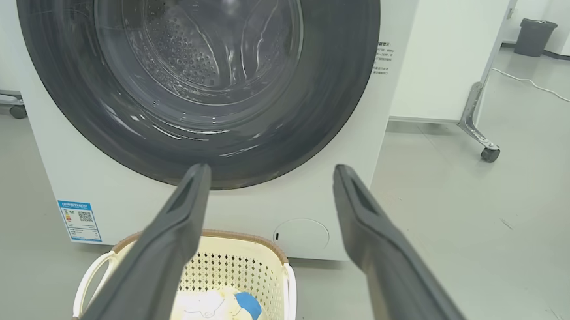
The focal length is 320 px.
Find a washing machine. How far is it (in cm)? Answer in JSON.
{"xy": [205, 15], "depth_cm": 46.6}
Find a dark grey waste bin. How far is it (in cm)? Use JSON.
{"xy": [536, 29], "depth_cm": 273.6}
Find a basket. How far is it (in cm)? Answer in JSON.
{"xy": [240, 262], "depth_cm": 55.5}
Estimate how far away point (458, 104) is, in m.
1.18
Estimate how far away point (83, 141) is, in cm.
52.3
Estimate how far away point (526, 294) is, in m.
0.63
